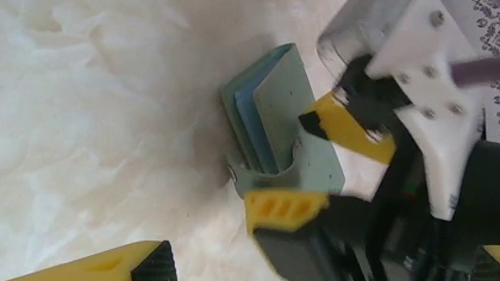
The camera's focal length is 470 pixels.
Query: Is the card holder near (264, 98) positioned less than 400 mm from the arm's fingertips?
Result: Yes
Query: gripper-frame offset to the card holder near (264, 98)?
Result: Left 34 mm, down 50 mm and forward 176 mm
